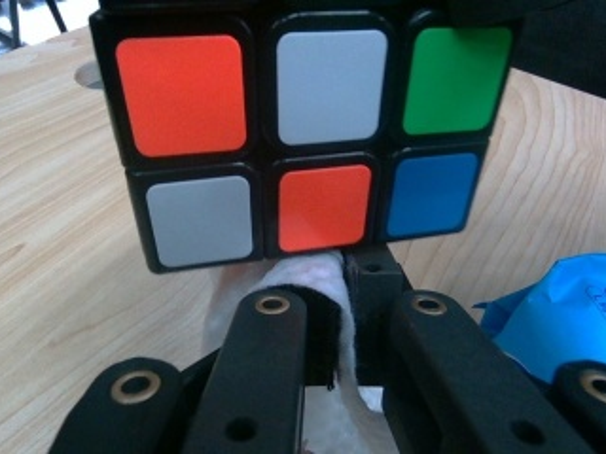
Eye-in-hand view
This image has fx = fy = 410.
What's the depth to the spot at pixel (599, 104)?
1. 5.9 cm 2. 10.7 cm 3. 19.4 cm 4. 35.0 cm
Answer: 4.
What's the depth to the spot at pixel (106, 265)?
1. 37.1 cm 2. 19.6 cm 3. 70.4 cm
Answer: 2.
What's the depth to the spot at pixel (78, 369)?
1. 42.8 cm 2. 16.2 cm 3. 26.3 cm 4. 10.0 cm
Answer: 2.
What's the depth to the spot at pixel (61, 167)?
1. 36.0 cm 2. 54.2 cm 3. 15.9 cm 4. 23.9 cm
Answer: 4.
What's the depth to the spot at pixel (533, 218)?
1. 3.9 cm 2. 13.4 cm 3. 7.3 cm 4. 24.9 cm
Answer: 4.
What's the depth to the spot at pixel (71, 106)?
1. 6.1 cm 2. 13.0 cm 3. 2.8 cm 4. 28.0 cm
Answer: 4.
